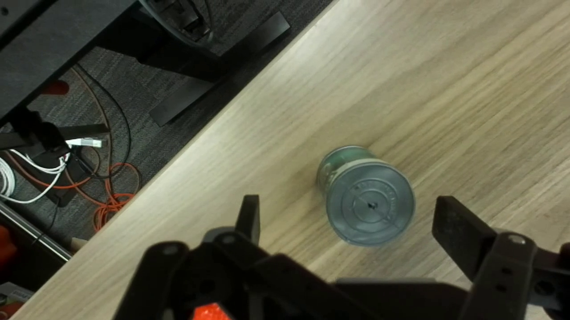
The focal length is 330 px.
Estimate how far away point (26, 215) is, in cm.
137.4
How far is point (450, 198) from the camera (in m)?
0.152
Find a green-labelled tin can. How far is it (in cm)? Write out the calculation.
Location: (365, 188)
Edge pixels: (326, 206), (408, 181)
Span in pixels = √((408 - 326)² + (206 - 181)²) = 86 px
Actual span ≈ 4.3 cm
Depth = focal length × actual span / span in pixels = 330 × 4.3 / 86 = 16.5 cm
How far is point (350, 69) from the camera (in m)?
0.216
